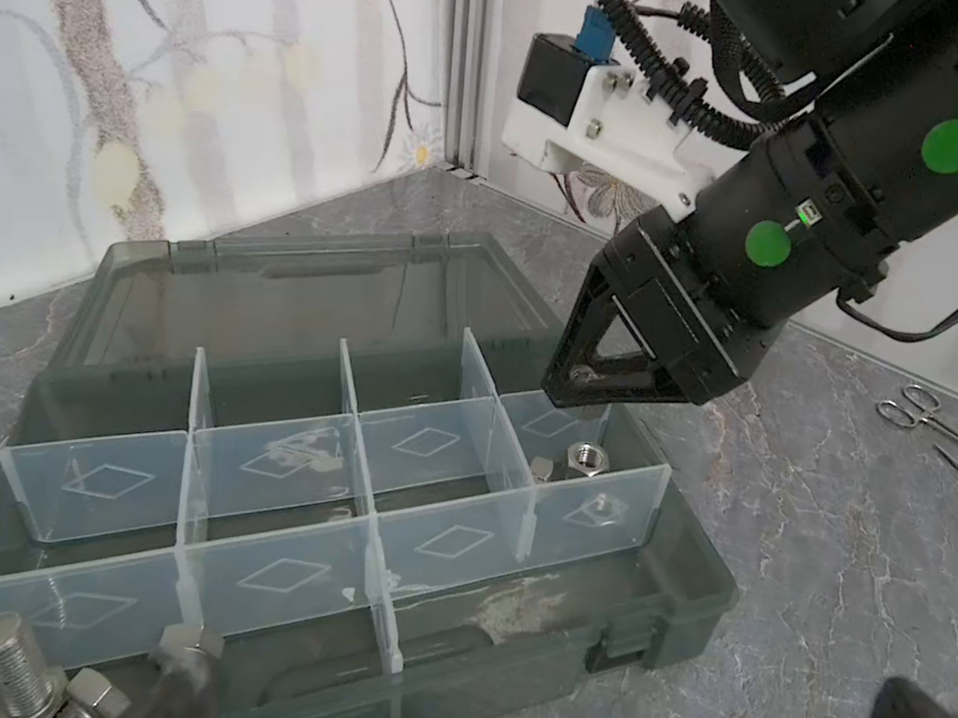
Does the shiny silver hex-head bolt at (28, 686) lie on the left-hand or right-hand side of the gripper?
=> Looks like left.
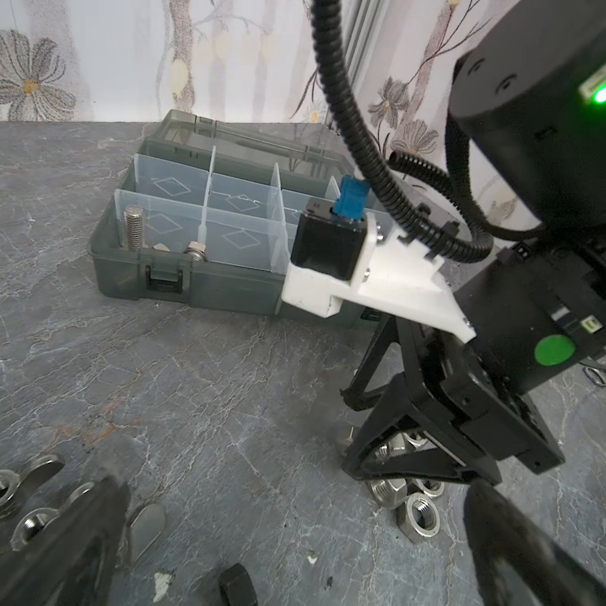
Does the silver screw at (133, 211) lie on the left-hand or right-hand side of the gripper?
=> Looks like left.
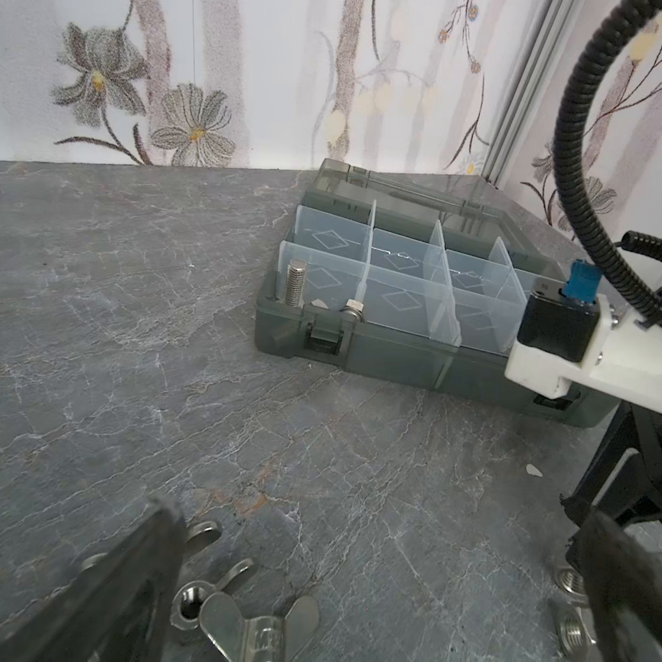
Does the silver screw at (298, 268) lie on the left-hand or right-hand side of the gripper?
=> Looks like left.
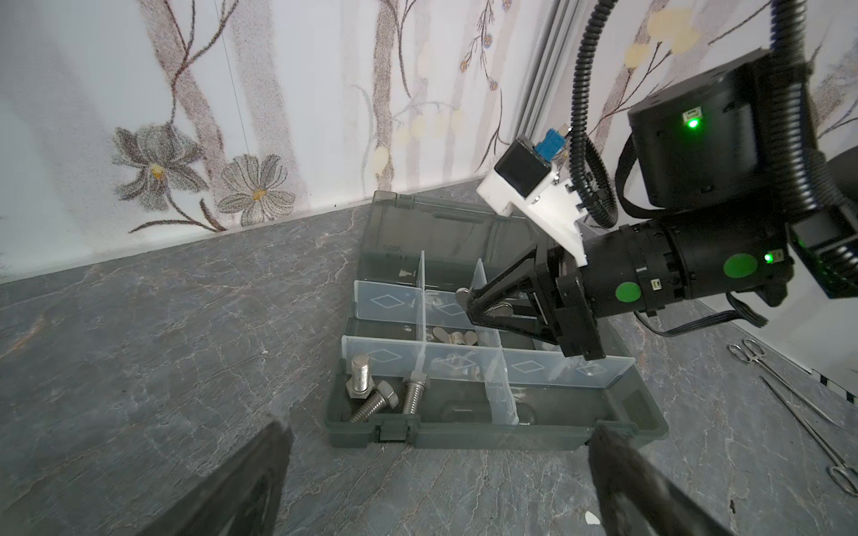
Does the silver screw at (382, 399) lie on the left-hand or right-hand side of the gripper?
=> Looks like left.
